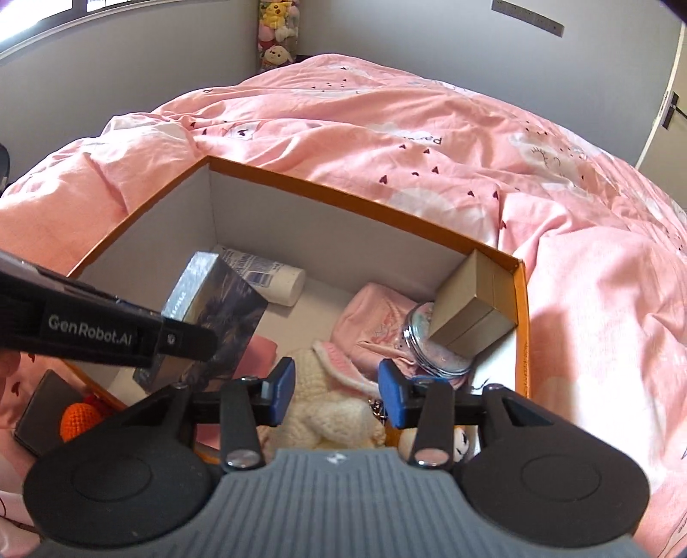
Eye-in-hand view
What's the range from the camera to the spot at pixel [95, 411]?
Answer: 17.9 centimetres
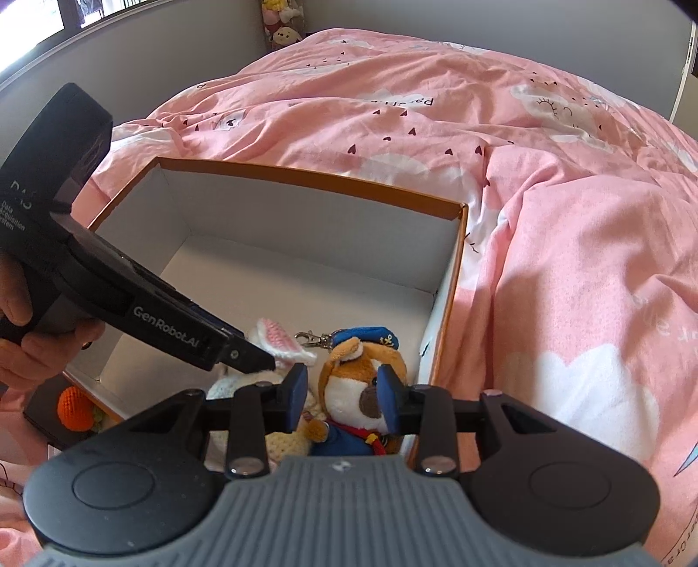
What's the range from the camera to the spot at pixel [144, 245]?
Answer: 29.6 centimetres
